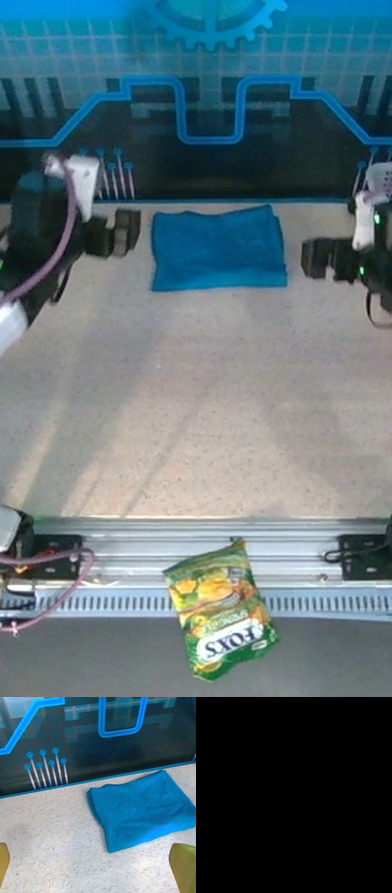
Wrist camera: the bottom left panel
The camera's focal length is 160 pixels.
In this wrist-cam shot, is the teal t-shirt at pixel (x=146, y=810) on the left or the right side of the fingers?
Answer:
Should be right.
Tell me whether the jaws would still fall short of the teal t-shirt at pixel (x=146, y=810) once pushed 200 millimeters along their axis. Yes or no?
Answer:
Yes
